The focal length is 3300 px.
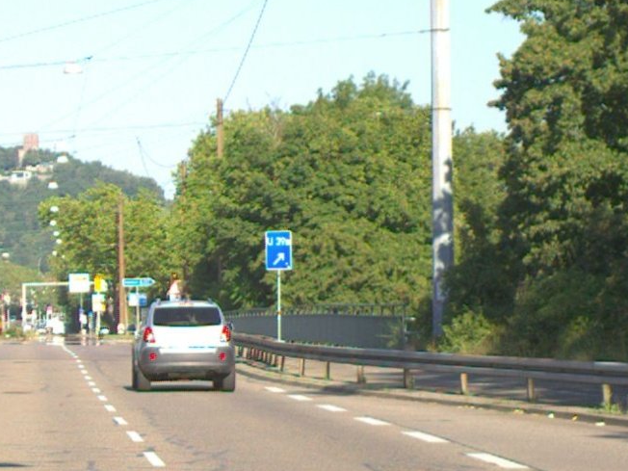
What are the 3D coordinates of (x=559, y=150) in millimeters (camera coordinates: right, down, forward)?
(4910, -1693, 66997)

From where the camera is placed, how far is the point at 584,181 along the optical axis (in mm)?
66626

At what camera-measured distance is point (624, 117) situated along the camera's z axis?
223 feet

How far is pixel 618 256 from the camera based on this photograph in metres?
66.4

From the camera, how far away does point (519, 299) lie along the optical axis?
7320cm

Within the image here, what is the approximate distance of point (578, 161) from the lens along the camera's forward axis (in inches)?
2630

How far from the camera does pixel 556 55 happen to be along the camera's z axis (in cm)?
6580

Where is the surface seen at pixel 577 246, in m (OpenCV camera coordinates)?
(5.26, 0.21, 66.68)

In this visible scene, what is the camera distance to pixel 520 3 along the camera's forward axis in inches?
2667

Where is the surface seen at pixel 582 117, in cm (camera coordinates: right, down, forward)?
(543, -235, 6771)

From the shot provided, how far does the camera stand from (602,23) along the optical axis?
66.3m

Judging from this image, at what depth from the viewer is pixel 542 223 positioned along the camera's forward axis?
226ft
